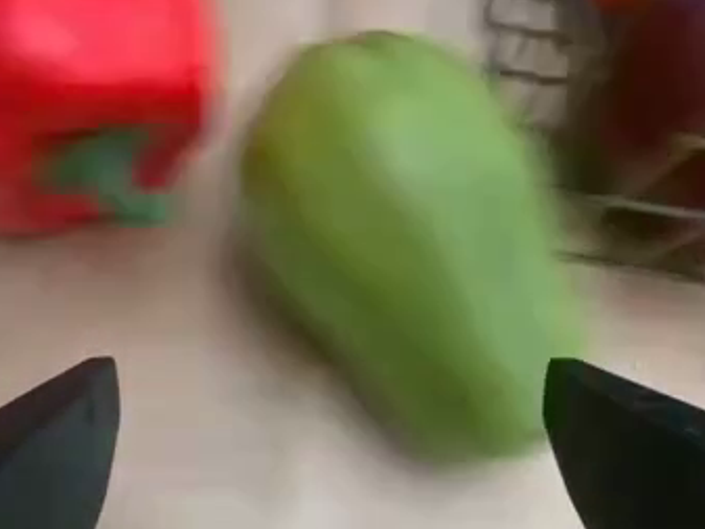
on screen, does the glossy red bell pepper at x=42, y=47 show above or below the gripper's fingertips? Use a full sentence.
The glossy red bell pepper at x=42, y=47 appears above the gripper's fingertips in the photo.
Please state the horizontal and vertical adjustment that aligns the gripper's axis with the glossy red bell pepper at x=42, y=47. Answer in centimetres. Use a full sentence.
The sideways and vertical offset from the gripper's axis to the glossy red bell pepper at x=42, y=47 is 5.2 centimetres to the left and 5.1 centimetres up.
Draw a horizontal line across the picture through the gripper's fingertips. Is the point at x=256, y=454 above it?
No.
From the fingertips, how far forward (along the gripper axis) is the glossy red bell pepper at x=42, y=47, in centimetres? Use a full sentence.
For the fingertips to be even with the glossy red bell pepper at x=42, y=47, the arm must advance 3.4 centimetres.
